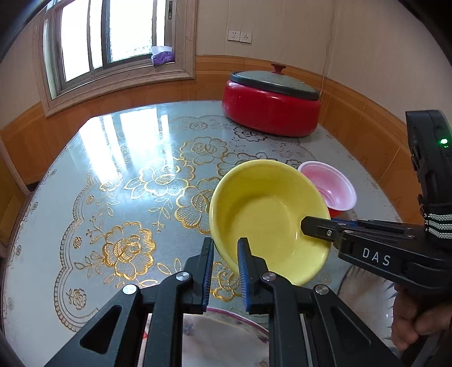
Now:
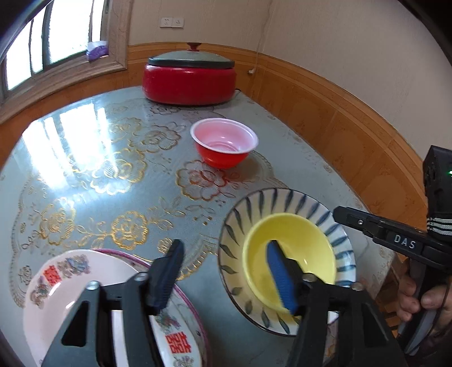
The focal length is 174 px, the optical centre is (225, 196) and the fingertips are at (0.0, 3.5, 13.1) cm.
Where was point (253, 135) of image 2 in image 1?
[351, 189]
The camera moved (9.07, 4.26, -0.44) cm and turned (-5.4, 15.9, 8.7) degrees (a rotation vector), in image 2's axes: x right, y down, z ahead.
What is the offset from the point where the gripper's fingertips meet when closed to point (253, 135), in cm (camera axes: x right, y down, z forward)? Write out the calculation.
Same point in image 1: (351, 189)
Lens distortion: too large to triangulate
Estimated depth ≈ 30.1 cm
Right of the camera ≈ 5.2 cm
Down from the camera ≈ -11.2 cm
From the fingertips = (right, down, depth) - fingertips = (5.2, -11.2, 30.1) - (0.0, 3.5, 13.1) = (5.2, -14.7, 17.0) cm
Between the fingers? no
